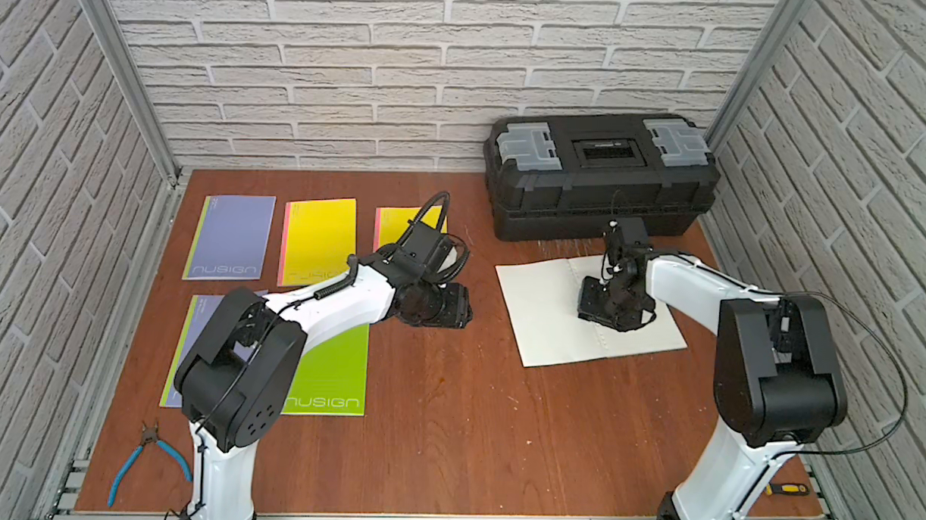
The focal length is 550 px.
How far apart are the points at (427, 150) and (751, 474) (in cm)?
85.0
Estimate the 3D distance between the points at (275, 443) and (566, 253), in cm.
64.2
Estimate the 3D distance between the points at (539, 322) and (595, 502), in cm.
29.8
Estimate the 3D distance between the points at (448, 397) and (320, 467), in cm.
22.9
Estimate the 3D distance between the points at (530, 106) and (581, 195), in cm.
24.9
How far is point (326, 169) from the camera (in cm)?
125.1
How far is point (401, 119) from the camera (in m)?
1.166
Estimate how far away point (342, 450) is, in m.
0.855
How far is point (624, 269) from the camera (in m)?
0.749
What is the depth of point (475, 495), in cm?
82.2
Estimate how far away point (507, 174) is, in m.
1.005
